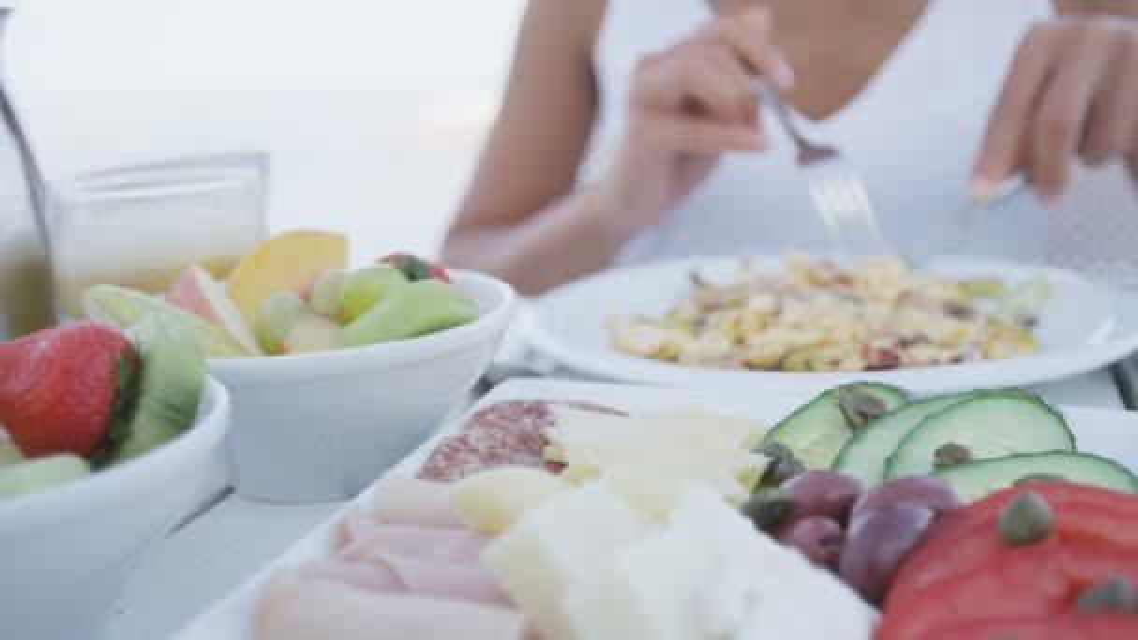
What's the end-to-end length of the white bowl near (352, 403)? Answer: close to 108 millimeters
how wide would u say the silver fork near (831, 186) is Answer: Best guess: 27 millimeters.
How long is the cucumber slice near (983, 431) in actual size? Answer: Roughly 55 millimeters at its longest.
